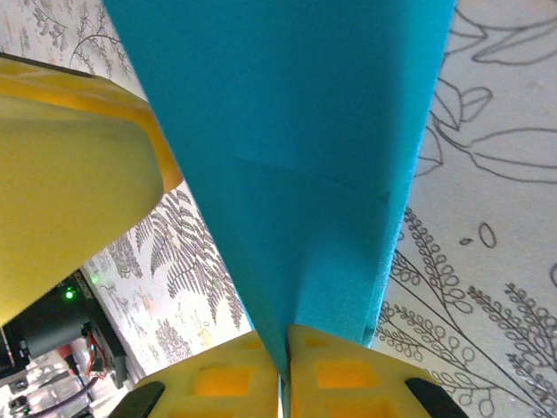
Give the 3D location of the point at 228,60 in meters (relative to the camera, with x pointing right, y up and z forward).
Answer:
(-0.010, 0.030, 0.069)

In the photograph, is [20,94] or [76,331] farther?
[76,331]

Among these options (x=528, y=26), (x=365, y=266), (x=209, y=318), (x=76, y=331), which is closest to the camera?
(x=528, y=26)

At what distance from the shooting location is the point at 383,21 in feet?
0.20

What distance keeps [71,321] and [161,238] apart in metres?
0.27

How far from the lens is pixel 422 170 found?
6.6cm

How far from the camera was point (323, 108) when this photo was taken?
0.241 feet

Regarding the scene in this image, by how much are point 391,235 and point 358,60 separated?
0.04 metres

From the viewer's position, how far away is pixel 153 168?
0.06 m

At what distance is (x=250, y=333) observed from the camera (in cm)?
8.3

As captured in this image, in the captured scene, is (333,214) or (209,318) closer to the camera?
(333,214)

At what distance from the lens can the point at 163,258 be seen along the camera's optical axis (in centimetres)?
18.3

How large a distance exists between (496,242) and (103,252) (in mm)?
287

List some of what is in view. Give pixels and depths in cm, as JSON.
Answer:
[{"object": "paper", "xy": [294, 127], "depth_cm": 7.7}]

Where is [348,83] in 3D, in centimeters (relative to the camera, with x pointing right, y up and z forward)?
(1.4, 2.5, 6.8)

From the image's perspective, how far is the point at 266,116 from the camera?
0.08 m

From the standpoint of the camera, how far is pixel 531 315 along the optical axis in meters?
0.06
